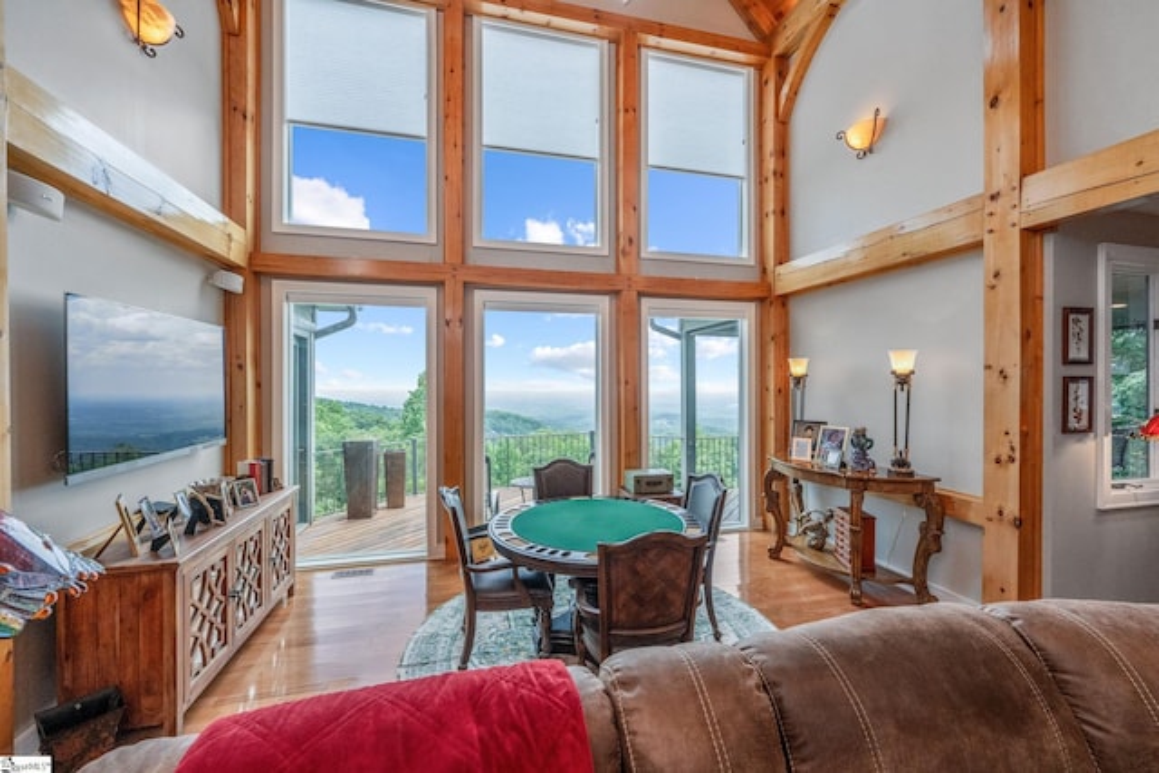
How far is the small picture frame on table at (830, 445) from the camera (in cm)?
379.2
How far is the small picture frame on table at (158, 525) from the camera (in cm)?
212.1
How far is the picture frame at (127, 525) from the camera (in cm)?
200.6
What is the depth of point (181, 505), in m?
2.324
